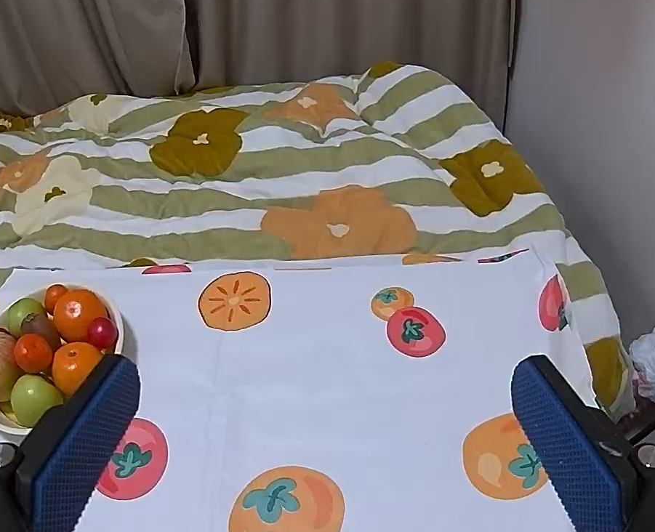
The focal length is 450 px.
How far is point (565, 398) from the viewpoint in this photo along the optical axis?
8.9cm

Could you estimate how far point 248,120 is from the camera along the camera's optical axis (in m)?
1.02

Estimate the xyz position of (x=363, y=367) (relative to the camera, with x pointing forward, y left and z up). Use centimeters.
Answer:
(41.7, -3.4, -9.7)

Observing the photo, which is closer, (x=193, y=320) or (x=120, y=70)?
(x=193, y=320)

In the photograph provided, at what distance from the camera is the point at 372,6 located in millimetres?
1207

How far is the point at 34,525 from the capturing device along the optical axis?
57 millimetres

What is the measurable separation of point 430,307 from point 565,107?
2.972 ft

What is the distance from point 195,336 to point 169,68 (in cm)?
103.8

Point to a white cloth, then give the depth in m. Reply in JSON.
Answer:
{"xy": [320, 390], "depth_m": 0.400}

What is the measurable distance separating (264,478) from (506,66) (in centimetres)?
142.8

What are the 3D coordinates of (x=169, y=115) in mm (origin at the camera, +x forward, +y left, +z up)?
(1128, 437, 410)

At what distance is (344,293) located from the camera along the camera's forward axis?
484mm

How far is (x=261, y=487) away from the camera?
33.2 centimetres

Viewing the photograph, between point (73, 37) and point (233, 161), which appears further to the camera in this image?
point (73, 37)

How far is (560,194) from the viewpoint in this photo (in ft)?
3.73

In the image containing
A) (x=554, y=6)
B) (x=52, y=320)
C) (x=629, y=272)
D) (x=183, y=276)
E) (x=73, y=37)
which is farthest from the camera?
(x=73, y=37)

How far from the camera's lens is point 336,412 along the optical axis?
384mm

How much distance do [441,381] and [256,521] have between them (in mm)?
207
